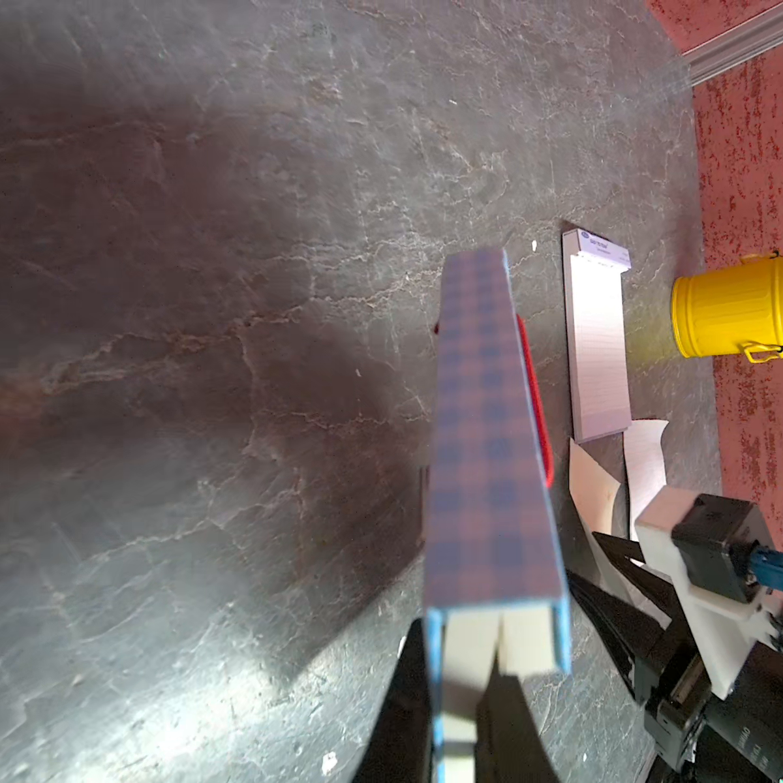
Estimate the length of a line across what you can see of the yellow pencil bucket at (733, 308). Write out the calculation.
Physical span ≈ 9.3 cm
Opposite edges: (730, 268), (746, 357)
Apparent span = √((746 - 730)² + (357 - 268)²) = 90 px
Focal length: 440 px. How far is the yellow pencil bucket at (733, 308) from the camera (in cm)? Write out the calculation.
Depth = focal length · physical span / apparent span = 440 · 9.3 / 90 = 45.5 cm
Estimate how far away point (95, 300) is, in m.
0.13
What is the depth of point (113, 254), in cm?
13.2
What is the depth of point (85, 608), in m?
0.12
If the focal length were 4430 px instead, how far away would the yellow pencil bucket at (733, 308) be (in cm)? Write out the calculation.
Depth = focal length · physical span / apparent span = 4430 · 9.3 / 90 = 457.8 cm
